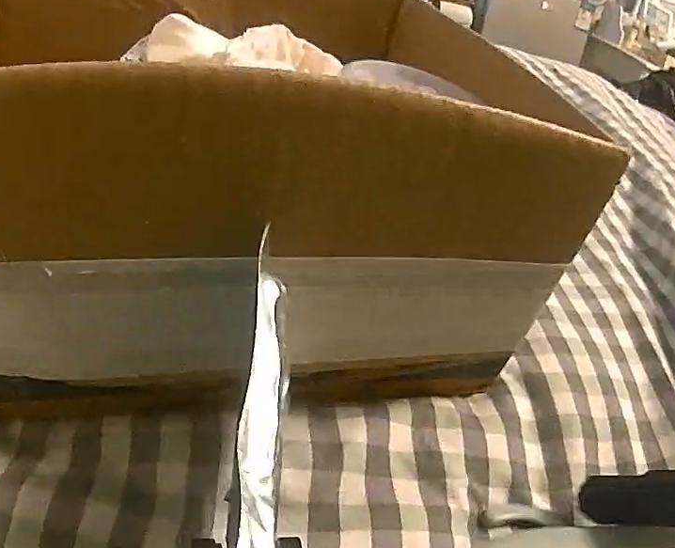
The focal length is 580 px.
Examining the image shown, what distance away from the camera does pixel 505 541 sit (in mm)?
152

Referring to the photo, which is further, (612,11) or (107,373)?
(612,11)

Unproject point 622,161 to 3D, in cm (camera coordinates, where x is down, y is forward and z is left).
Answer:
(-3.6, 15.1, -8.2)

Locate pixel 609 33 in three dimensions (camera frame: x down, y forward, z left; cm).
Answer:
(-97.3, 192.7, -106.1)

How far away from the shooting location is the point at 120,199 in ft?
0.371

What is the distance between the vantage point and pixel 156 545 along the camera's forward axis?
0.133 meters

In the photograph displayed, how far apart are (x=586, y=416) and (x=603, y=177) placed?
0.100m

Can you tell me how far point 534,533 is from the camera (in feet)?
0.508

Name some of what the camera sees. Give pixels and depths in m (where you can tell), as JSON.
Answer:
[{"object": "pill blister pack", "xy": [260, 444]}, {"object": "cardboard box", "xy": [207, 190], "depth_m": 0.119}]

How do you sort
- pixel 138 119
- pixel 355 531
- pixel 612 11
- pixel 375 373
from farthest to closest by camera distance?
pixel 612 11 → pixel 375 373 → pixel 355 531 → pixel 138 119

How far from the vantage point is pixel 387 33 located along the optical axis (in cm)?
28.7

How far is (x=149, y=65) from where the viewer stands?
3.99 inches

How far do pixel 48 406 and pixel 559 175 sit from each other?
0.156 metres

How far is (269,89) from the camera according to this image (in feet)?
0.363

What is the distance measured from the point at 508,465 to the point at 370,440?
51 mm

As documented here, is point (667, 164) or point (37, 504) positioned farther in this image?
point (667, 164)

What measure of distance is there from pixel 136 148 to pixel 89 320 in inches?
1.78

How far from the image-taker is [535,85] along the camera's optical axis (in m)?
0.192
